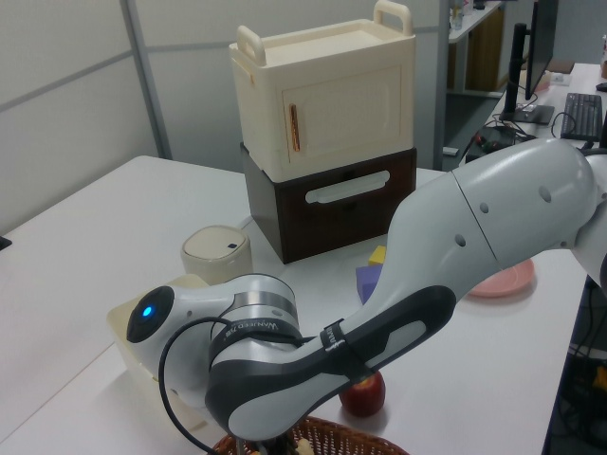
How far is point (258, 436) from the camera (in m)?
0.547
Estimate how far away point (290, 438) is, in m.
0.821
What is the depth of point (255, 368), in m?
0.536
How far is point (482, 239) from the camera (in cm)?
52.0
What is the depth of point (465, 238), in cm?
52.1
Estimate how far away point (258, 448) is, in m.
0.739
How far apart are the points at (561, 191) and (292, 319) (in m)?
0.288
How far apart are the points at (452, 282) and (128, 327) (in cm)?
33.6
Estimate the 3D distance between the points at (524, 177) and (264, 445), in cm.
46.3
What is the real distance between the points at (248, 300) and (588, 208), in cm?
33.5
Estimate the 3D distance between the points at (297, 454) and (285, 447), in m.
0.041
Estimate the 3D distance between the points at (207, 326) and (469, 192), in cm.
29.9
